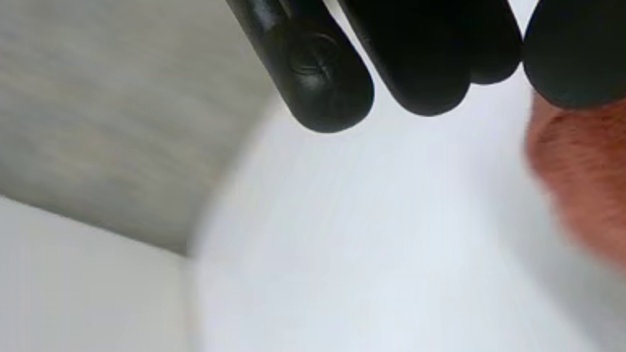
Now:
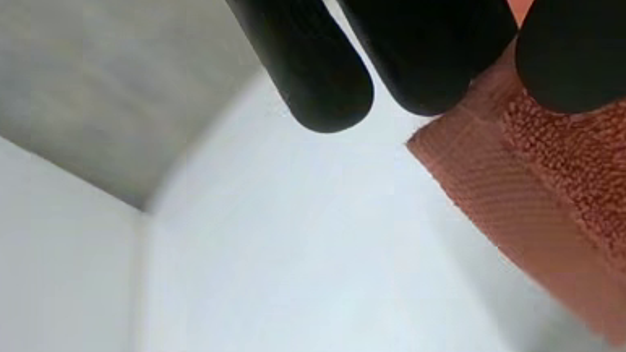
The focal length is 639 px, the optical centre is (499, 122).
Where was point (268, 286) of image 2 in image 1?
out of view
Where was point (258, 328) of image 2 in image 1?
out of view
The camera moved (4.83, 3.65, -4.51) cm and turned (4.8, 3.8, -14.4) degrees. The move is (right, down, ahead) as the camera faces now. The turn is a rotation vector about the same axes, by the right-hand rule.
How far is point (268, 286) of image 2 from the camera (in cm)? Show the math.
In image 1: out of view, so can't triangulate
Depth by eye ≈ 28.6 cm
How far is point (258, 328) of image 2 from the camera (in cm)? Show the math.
In image 1: out of view, so can't triangulate
Depth by eye ≈ 26.8 cm
